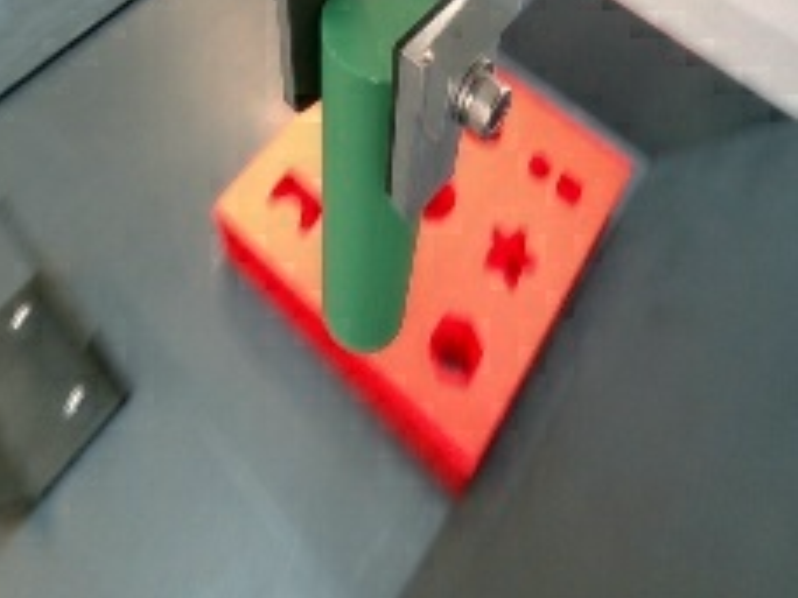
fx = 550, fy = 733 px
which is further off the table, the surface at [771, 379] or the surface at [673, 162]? The surface at [771, 379]
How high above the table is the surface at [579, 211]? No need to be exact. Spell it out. Fifty millimetres
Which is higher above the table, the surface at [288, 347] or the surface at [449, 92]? The surface at [449, 92]
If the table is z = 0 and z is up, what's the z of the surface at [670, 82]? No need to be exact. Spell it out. Fifty-eight millimetres
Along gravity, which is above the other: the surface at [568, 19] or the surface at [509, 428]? The surface at [568, 19]
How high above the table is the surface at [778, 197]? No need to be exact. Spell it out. Ninety-two millimetres
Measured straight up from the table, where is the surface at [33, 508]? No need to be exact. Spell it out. Zero millimetres
